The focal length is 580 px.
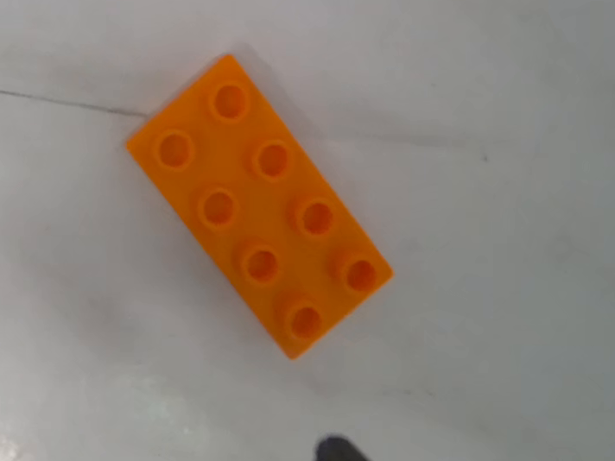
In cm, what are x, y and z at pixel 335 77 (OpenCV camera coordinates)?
(0.6, -3.6, 15.3)

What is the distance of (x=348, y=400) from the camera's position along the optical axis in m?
0.171

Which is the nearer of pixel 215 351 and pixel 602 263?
pixel 215 351

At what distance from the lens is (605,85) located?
17.9 cm

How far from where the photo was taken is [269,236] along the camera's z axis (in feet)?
0.474

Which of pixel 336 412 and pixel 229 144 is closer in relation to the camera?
pixel 229 144

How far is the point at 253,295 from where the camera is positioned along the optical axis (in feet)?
0.481

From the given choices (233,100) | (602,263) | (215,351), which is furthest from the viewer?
(602,263)

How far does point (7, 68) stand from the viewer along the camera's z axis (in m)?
0.122

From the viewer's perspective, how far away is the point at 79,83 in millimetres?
130

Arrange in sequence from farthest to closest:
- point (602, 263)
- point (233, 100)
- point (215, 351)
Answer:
point (602, 263)
point (215, 351)
point (233, 100)

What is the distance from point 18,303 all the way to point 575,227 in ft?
0.469

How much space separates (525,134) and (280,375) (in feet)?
0.275

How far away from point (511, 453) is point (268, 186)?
0.097m

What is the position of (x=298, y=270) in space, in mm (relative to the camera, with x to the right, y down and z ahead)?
(-3, 8, 149)

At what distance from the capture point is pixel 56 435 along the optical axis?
0.144 metres

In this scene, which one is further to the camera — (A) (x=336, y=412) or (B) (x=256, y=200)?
(A) (x=336, y=412)

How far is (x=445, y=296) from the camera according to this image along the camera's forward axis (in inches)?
6.87

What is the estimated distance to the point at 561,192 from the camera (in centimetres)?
18.0

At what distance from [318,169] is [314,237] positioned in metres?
0.015

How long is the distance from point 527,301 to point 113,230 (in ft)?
0.354

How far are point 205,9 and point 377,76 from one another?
46 mm

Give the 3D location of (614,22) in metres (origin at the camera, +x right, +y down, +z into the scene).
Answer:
(0.071, -0.050, 0.176)
